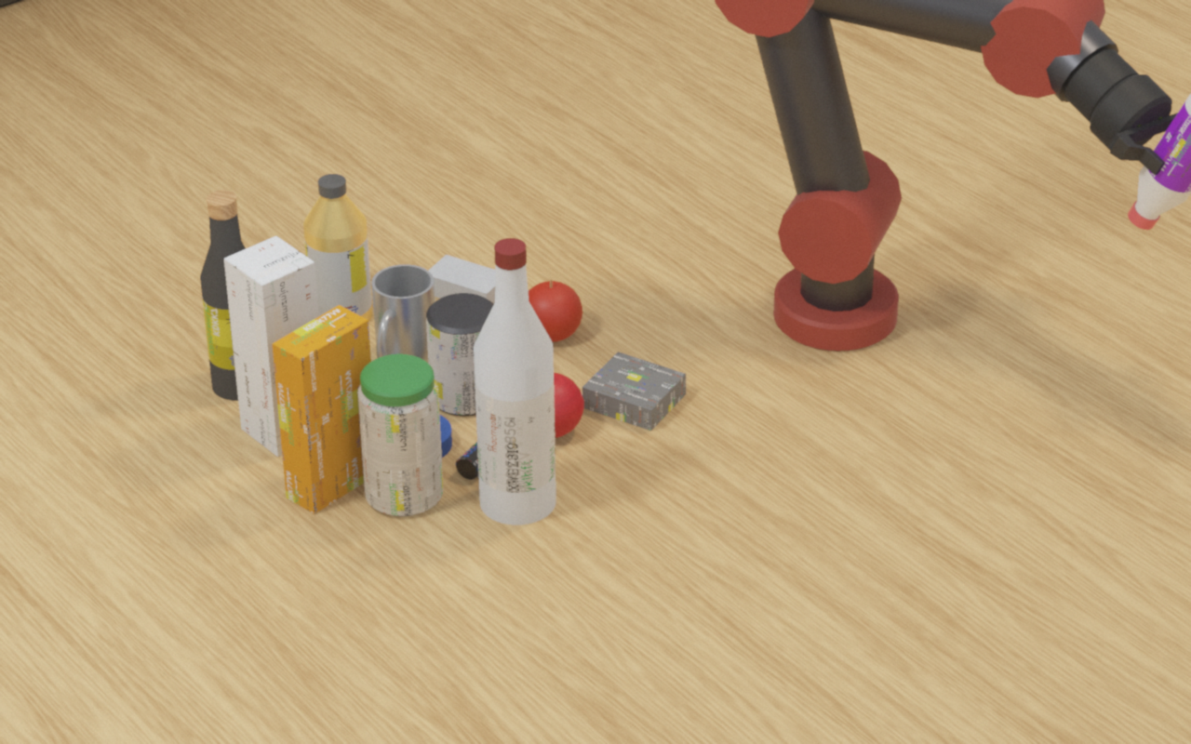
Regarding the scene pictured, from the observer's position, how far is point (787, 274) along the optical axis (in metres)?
3.001

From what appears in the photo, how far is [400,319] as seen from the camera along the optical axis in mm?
2866

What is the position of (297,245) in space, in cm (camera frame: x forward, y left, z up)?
(312.2, 34.0, 14.4)

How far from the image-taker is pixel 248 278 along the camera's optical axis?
2688mm

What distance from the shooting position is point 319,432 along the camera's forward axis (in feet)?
8.766

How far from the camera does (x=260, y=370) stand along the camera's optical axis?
274.7cm

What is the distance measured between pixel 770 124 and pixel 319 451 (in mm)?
899

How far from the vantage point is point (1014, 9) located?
275.2 centimetres

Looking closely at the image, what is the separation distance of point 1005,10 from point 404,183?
0.807 metres

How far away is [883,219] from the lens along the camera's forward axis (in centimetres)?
289.0

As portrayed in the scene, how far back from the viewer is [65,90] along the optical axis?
342.1 cm

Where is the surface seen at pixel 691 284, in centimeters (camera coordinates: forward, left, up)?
(305.1, -10.7, 9.8)

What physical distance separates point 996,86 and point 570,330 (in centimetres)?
77.4

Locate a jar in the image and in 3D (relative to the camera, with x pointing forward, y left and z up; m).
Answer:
(400, 435), at (2.648, 0.188, -0.062)

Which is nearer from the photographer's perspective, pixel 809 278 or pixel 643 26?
pixel 809 278

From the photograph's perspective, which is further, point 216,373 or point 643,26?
point 643,26

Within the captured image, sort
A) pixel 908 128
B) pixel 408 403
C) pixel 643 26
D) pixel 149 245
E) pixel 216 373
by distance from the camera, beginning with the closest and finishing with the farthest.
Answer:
pixel 408 403 < pixel 216 373 < pixel 149 245 < pixel 908 128 < pixel 643 26

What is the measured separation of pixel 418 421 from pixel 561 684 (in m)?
0.309
